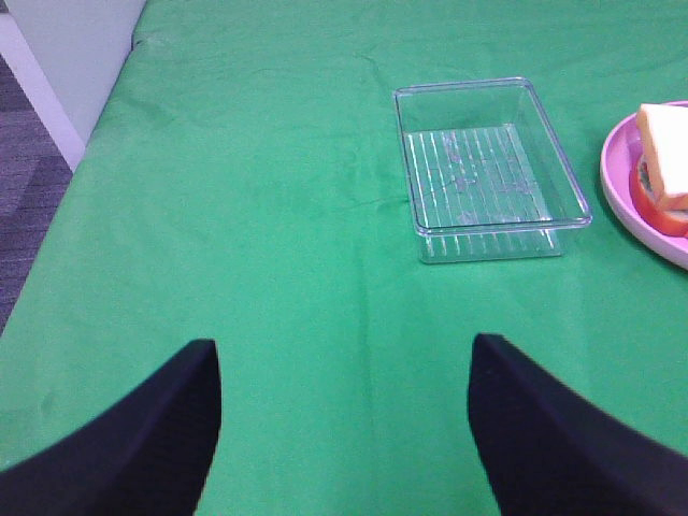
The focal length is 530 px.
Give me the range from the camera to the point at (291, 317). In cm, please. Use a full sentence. In this image, the depth of the point at (291, 317) is roughly 41.5 cm.
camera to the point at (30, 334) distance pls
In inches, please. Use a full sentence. The z-distance from the camera to the point at (30, 334) is 16.5 in.
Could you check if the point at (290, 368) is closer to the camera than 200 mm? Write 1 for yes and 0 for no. 0
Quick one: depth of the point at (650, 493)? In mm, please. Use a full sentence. The distance between the lens and the point at (650, 493) is 62 mm.
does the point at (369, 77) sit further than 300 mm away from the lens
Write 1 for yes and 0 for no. 1
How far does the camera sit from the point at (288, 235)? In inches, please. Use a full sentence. The point at (288, 235) appears at a camera distance of 18.5 in.
